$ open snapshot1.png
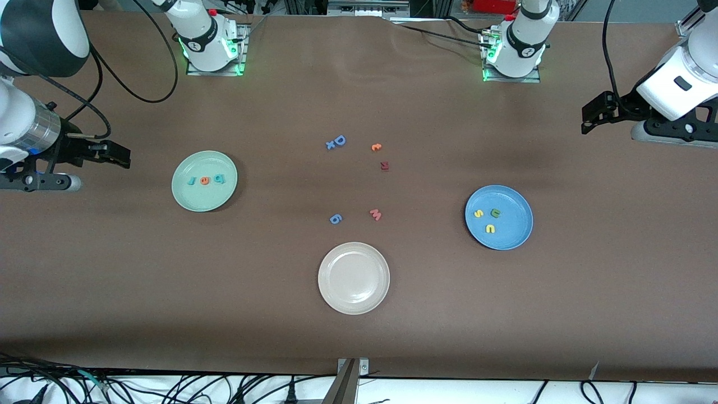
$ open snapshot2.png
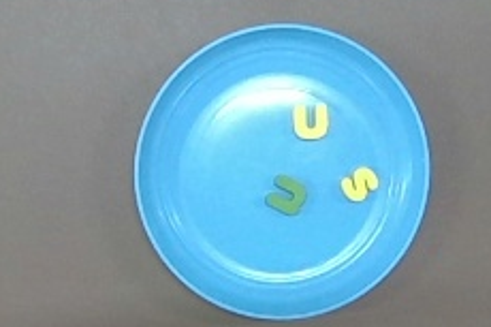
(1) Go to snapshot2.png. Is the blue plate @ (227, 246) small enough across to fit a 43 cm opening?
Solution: yes
